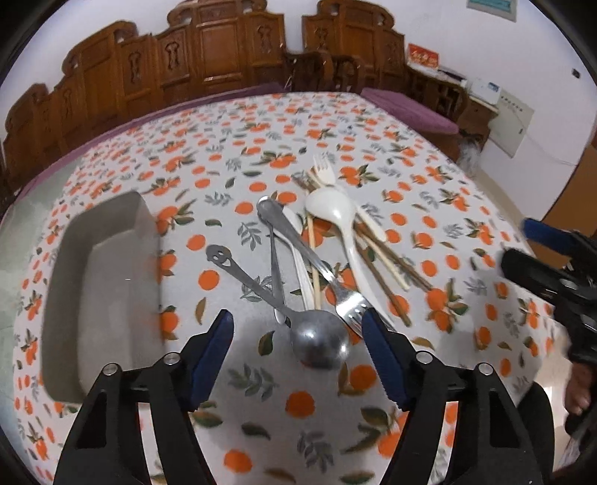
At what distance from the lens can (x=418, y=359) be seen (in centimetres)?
7.2

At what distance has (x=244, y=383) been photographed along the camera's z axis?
149mm

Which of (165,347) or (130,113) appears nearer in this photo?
(165,347)

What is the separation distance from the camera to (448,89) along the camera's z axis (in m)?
0.808

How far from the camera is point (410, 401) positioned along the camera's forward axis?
0.059 m

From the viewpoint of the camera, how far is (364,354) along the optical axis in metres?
0.165

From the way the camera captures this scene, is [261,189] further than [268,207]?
Yes

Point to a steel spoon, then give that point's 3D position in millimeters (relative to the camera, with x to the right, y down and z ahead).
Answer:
(321, 343), at (17, 65, 156)

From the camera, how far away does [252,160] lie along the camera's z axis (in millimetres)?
315

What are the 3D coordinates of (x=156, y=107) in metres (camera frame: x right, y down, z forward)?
(-0.738, -0.763, 0.846)

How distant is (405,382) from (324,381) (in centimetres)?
10.2

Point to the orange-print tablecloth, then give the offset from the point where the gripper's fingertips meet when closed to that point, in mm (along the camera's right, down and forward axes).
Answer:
(261, 123), offset (-72, -294, 270)

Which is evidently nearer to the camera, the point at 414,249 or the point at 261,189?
the point at 414,249

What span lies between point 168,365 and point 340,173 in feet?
0.985

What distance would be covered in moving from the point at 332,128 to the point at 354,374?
413 millimetres

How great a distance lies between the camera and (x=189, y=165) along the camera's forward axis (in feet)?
1.017

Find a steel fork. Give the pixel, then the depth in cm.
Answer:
[351, 306], 18.5 cm

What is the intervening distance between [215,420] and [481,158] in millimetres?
1995

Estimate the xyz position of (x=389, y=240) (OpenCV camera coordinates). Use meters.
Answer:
(0.098, -0.014, 0.233)

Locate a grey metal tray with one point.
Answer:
[93,269]

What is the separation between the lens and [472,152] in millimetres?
1173
